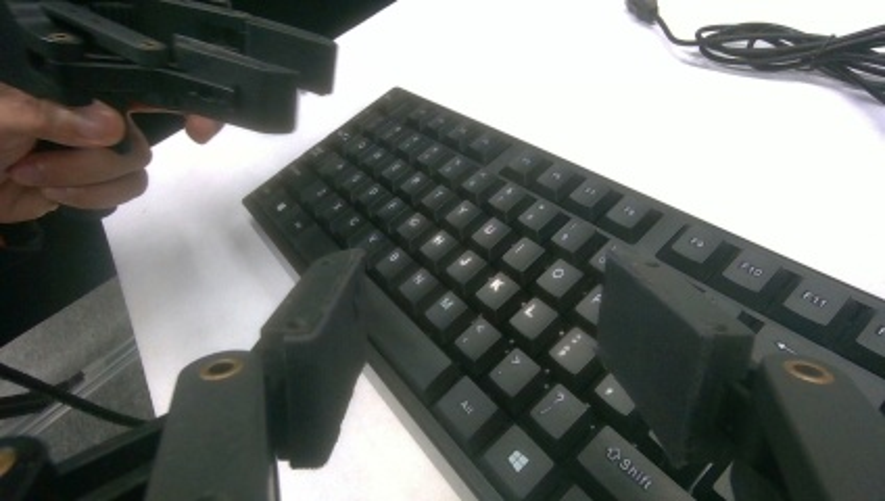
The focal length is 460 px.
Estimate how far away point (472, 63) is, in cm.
33.9
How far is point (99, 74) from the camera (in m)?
0.143
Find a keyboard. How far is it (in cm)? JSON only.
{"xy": [487, 224], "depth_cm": 19.8}
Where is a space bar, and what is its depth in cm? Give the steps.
Position in the image: (422, 364)
Edges: (384, 357), (415, 326)
Size in pixels = √((415 − 384)² + (357 − 326)²) = 44 px
Physical size ≈ 1.7 cm
Distance = focal length × physical size ÷ size in pixels = 460 × 1.7 ÷ 44 = 17.8 cm
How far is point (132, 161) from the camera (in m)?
0.206
